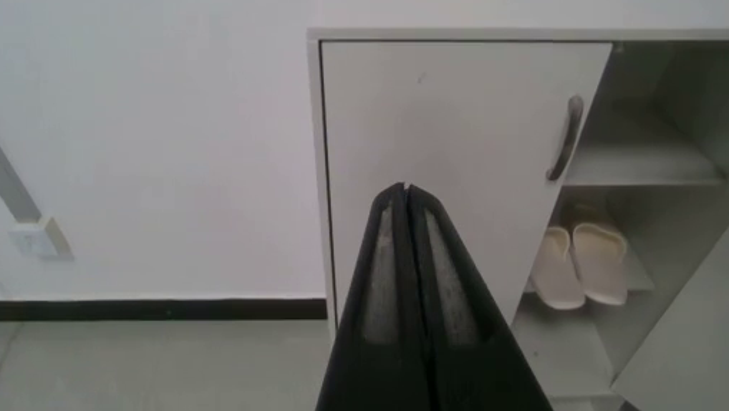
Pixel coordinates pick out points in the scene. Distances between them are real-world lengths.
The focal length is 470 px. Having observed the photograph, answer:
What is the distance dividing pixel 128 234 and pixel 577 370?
0.82 metres

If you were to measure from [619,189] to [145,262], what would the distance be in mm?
858

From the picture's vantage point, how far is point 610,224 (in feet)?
2.46

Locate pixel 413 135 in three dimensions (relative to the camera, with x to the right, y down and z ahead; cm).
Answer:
(4.1, -6.0, 40.9)

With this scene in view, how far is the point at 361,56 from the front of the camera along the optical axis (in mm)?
359

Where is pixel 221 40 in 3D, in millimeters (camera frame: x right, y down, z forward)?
(-189, -216, 626)

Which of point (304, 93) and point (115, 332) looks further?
point (115, 332)

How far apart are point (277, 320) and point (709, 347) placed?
757 millimetres

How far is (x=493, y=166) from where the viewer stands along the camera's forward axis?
1.440 feet

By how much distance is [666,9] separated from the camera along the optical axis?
39.0 centimetres

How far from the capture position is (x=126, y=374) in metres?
0.92

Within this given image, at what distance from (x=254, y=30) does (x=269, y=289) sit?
0.53 m

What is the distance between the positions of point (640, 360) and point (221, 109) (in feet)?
2.36

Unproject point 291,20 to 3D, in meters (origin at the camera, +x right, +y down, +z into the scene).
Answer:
(-0.094, -0.235, 0.610)

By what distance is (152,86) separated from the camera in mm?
666

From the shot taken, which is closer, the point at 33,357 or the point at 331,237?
the point at 331,237

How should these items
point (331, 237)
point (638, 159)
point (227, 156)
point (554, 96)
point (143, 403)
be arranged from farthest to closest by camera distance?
point (143, 403) > point (227, 156) > point (638, 159) > point (331, 237) > point (554, 96)

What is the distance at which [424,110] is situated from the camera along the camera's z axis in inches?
15.51

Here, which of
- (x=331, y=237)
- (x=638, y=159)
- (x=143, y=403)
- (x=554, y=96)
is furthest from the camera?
(x=143, y=403)

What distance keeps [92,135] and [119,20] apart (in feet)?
0.64

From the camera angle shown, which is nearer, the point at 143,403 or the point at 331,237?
the point at 331,237

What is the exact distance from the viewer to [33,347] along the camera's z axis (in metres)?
0.96

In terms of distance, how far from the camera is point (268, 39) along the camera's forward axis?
0.62 meters
